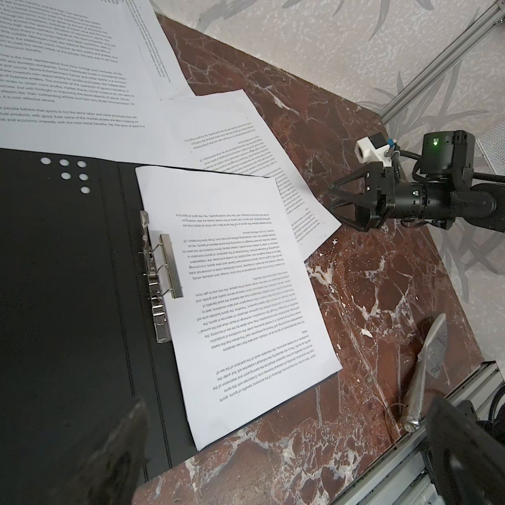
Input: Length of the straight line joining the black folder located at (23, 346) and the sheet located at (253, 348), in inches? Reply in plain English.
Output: 8.3 in
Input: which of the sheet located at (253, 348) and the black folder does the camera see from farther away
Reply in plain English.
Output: The sheet, I'd say.
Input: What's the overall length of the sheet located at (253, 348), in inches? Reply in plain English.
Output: Somewhere around 11.7 in.
